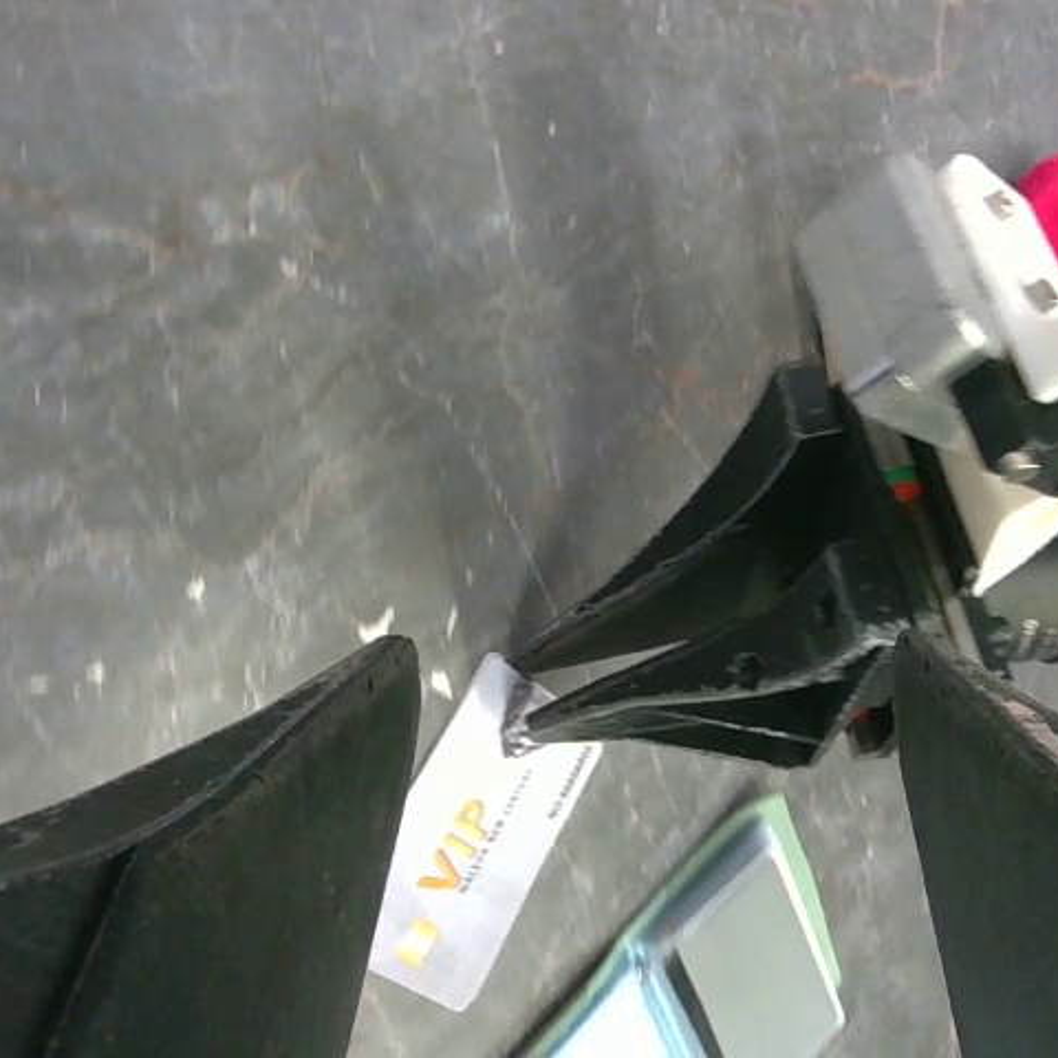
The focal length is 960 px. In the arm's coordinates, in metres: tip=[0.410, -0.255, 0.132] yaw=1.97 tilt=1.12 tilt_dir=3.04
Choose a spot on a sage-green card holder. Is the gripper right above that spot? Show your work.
Sage-green card holder: at (750, 951)
Where the gripper would land: (316, 619)
Offset right in the image ≈ 0.149 m
Offset up in the image ≈ -0.122 m
Image right, in the arm's axes = (cos(yaw), sin(yaw)) = (cos(1.97), sin(1.97)) = (-0.389, 0.921)
Image up, in the arm's axes = (-sin(yaw), cos(yaw)) = (-0.921, -0.389)
Move = offset right × image right + offset up × image up = 0.149 × (-0.389, 0.921) + (-0.122) × (-0.921, -0.389) = (0.054, 0.185) m
New position = tip + move = (0.410, -0.255) + (0.054, 0.185) = (0.464, -0.070) m
Distance to move = √(0.054² + 0.185²) = 0.193 m
Lined up (within 0.02 m)? 0.193 ≥ 0.02, so no
